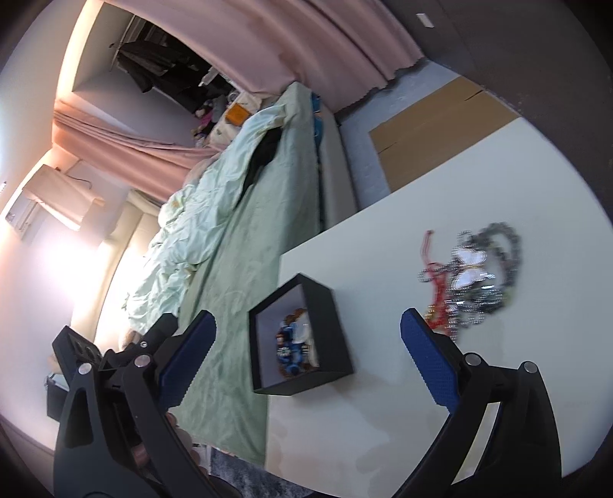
Please tell me the depth of the white butterfly pendant at (467, 268) as seen from the camera.
17.7 cm
I'd like to know the distance between the point at (468, 87) and the white butterfly pendant at (467, 268).
120.2 cm
distance from camera to the point at (116, 234)?
180.3 cm
What's the distance to the point at (367, 255) from the camera position?
28.5 cm
What distance is the point at (436, 125) from the camera at?
85.8 cm
